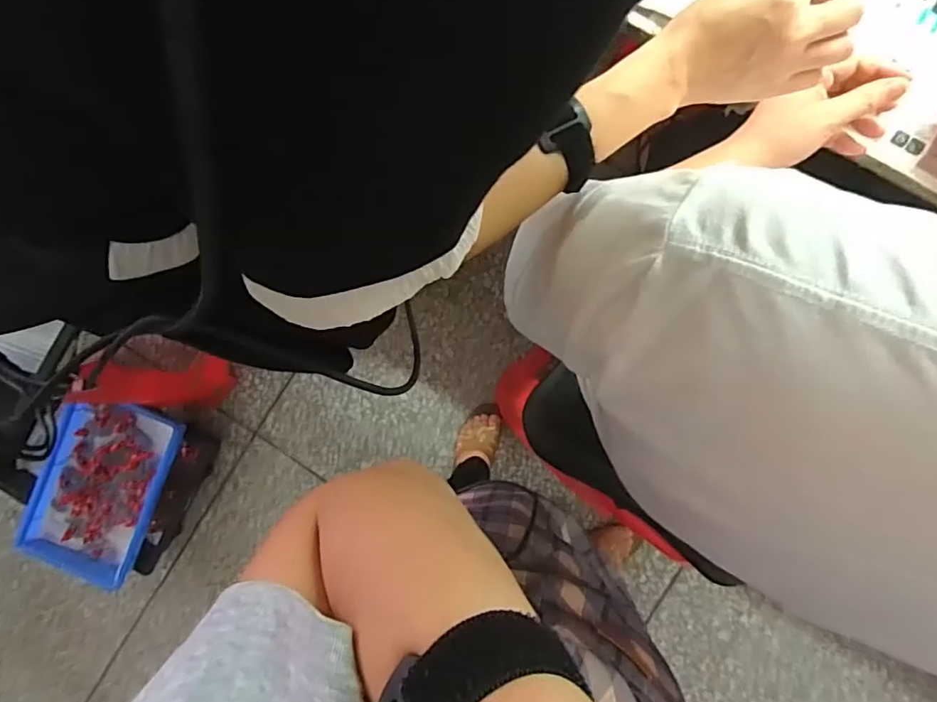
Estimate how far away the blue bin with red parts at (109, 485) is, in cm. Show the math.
Edges: (132, 405), (67, 573)
Actual size ≈ 38.0 cm
Size in pixels = √((132 - 67)² + (573 - 405)²) = 180 px
Focal length ≈ 560 px
Distance from the camera = focal length · actual size / size in pixels = 560 · 38.0 / 180 = 118.2 cm
